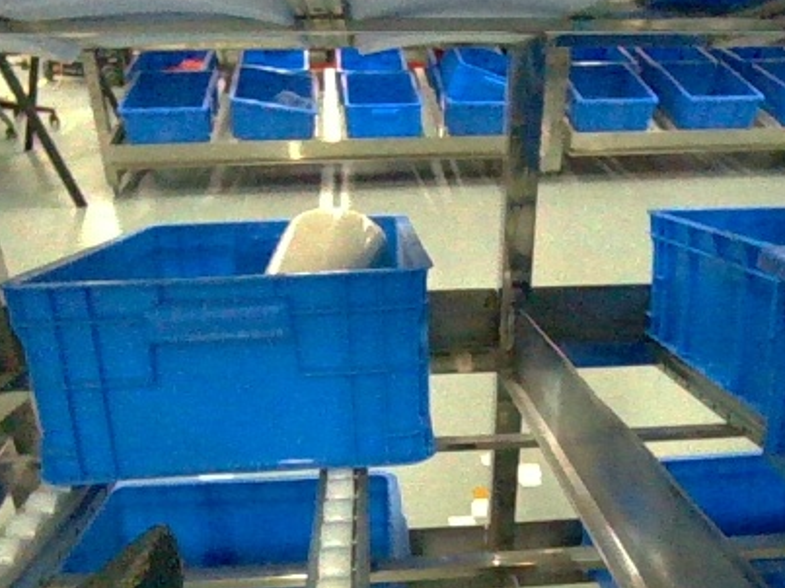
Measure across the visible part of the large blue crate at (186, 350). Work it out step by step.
Actual size ~ 29.5 cm
Edge pixels: (28, 360), (424, 335)
Size in the image = sqrt((424 - 28)**2 + (360 - 335)**2) = 397 px
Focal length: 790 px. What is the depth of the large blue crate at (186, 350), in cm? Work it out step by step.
Depth = focal length * actual size / size in the image = 790 * 29.5 / 397 = 58.7 cm
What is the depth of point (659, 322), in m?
0.95
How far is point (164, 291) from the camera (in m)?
0.57
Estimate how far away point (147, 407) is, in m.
0.60
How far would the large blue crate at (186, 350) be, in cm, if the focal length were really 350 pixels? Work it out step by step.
Depth = focal length * actual size / size in the image = 350 * 29.5 / 397 = 26.0 cm
